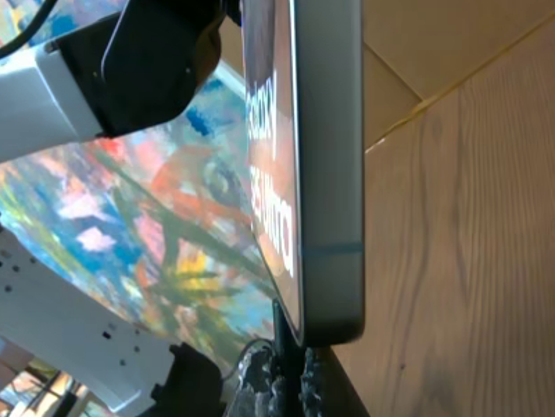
Question: Tell me the distance from the viewpoint to the spot at (422, 352). Measure in inches.
Answer: 16.3

Question: depth check: the spot at (534, 341) beyond the spot at (386, 28)?
Answer: No

Question: Looking at this photo, is the spot at (376, 93) farther from the camera than the spot at (447, 221)?
Answer: Yes

